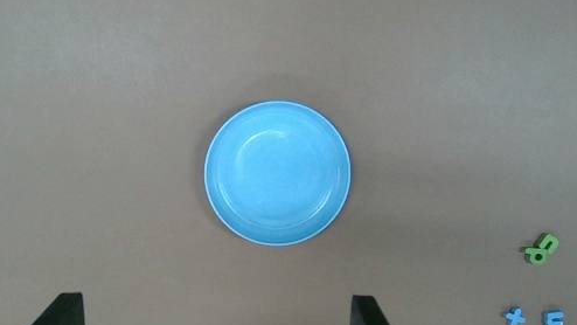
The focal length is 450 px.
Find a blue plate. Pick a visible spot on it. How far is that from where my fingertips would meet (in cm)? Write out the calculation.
Where the fingertips would meet: pixel (217, 321), depth ≈ 16.4 cm
Blue plate: pixel (276, 173), depth ≈ 63.8 cm
Ahead = object depth - fingertip depth = 63.8 - 16.4 = 47.4 cm
Right of the fingertips ≈ 5.4 cm
Down from the fingertips ≈ -2.9 cm
Straight-line distance = √(ahead² + right² + down²) = √(47.4² + 5.4² + (-2.9)²) = 47.8 cm
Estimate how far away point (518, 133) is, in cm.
63.8
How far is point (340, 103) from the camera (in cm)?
63.3
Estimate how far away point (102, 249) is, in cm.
65.6
